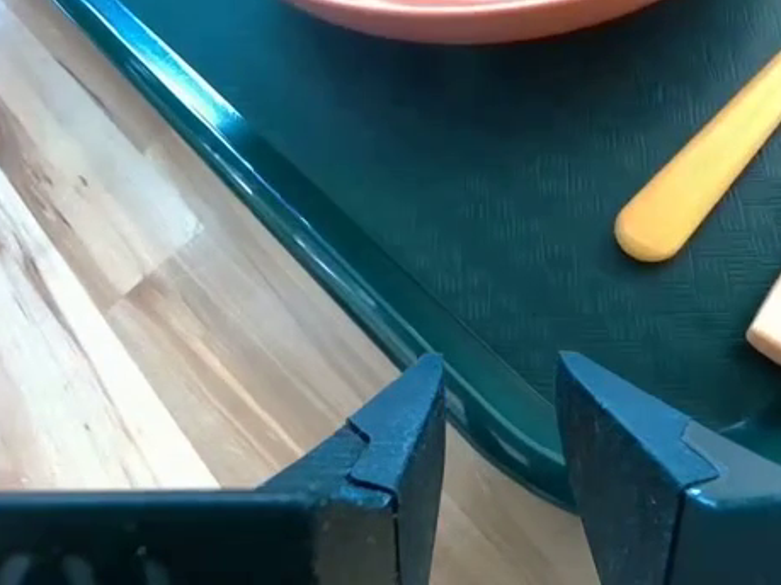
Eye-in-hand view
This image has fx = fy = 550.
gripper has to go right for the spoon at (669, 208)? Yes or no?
Yes

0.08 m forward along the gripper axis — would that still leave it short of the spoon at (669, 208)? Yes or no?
No

